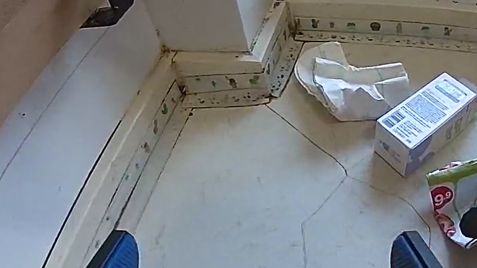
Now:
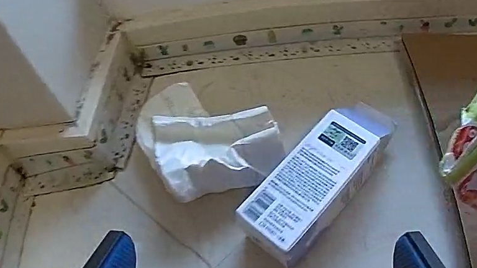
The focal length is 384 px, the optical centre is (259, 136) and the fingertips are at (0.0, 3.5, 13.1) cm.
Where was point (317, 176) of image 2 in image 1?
[433, 108]
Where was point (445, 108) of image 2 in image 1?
out of view
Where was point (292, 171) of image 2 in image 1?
[416, 103]
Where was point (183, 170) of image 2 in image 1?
[340, 90]
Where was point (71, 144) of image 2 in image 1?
[243, 68]
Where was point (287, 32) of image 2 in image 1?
[411, 27]
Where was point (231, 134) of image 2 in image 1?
[372, 79]
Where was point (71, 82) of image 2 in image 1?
[250, 23]
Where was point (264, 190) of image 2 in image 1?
[397, 111]
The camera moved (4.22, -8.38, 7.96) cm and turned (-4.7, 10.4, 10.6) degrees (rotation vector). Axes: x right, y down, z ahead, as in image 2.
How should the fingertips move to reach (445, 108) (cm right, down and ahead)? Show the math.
In image 1: out of view, so can't triangulate
Depth by eye ≈ 24.2 cm
Right of the camera ≈ 12.9 cm
Down from the camera ≈ -1.9 cm
Offset = (right, down, depth) - fingertips = (12.9, -1.9, 24.2) - (0.0, 3.5, 13.1) = (12.9, -5.4, 11.1) cm
If I closed now, would that point be between the fingertips? no
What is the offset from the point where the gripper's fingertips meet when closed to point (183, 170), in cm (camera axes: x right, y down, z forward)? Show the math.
In image 1: (340, 90)
Lens distortion: small
Corrected for the turn = (340, 90) rotated by (4.7, -10.4, -10.6) degrees = (257, 51)
Parallax in y = 51 - 170 = -119 px
Pixels from centre = 51 - 136 = -85 px
Depth = (focal length * move down - pixels from centre * move ahead) / parallax = (384 * (-8.38) - (-85) * 7.96) / (-119) = (-3217.92 - (-676.6)) / (-119) = -2541.32 / (-119) = 21.4 cm
Right of the camera = (x - centre x) * depth / focal length = (183 - 259) * 21.4 / 384 = -4.2 cm
Down from the camera = (y - centre y) * depth / focal length = (170 - 136) * 21.4 / 384 = 1.9 cm
Offset = (right, down, depth) - fingertips = (-4.2, 1.9, 21.4) - (0.0, 3.5, 13.1) = (-4.2, -1.6, 8.3) cm
If I closed now, would that point be between the fingertips? no
